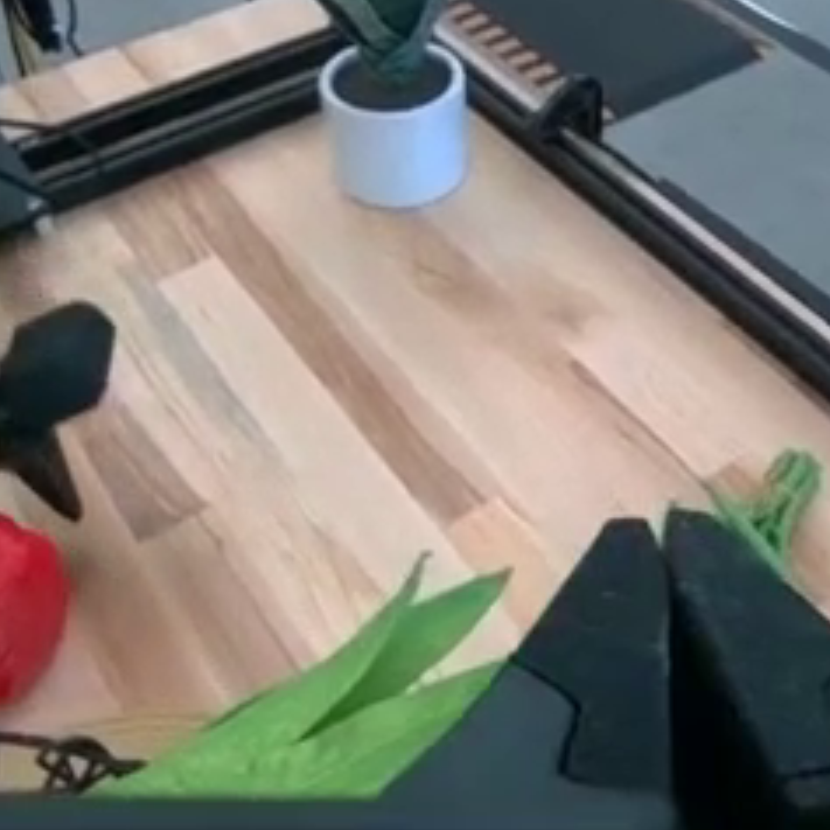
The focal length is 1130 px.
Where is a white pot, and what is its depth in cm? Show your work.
Position in the image: (397, 145)
Opposite edges: (332, 131), (465, 125)
Span in the image = sqrt((465 - 332)^2 + (131 - 125)^2) = 133 px
Actual span: about 9.0 cm
Distance = focal length * actual span / span in the image = 1130 * 9.0 / 133 = 76.5 cm
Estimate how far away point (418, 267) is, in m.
0.74
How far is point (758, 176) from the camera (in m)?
2.31
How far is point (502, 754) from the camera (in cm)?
6.1
